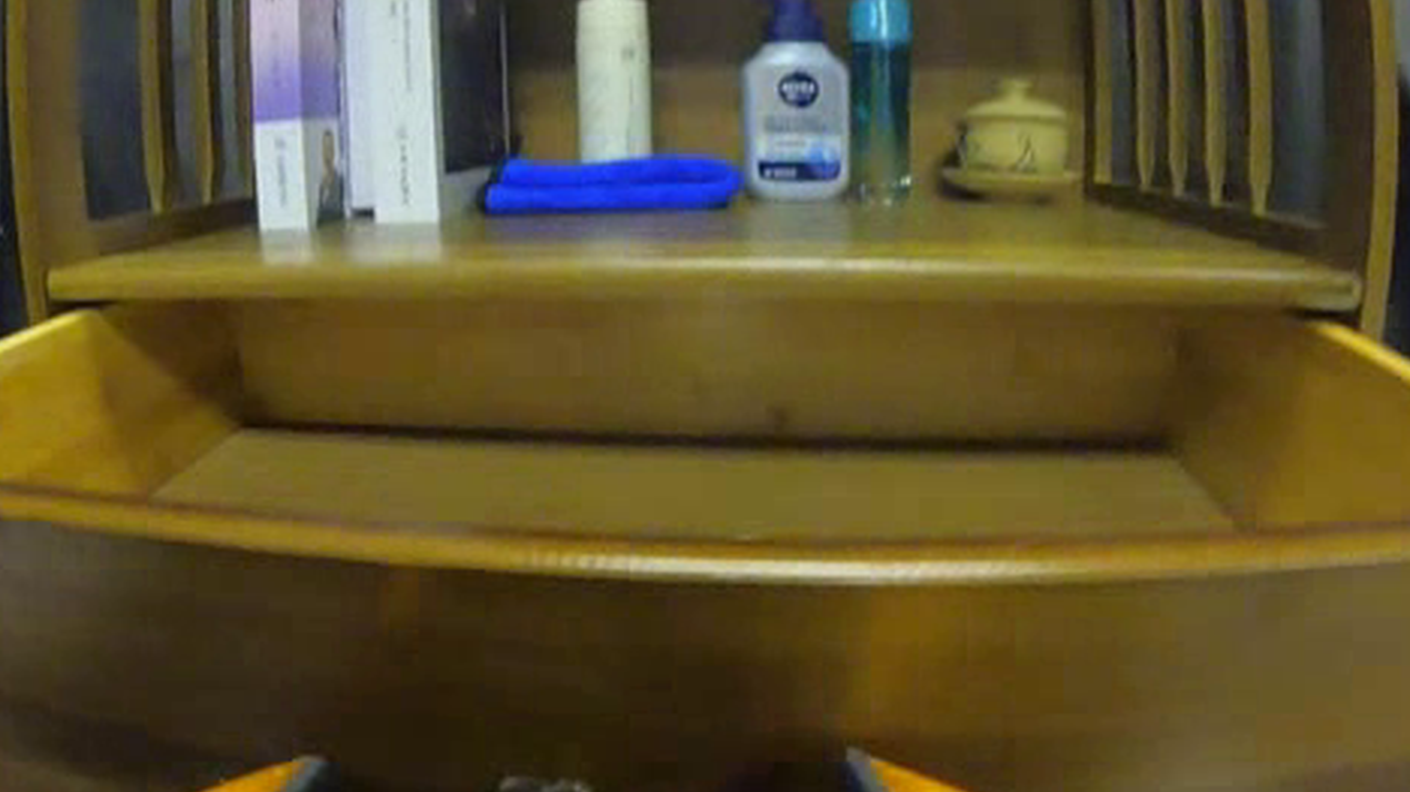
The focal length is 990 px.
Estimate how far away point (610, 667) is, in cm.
14.7
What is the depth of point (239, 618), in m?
0.156
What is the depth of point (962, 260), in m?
0.321
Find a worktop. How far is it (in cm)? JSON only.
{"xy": [733, 251], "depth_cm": 35.2}
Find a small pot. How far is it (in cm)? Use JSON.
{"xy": [1013, 143], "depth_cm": 52.1}
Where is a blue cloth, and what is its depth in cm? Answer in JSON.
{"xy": [613, 185], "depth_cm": 50.2}
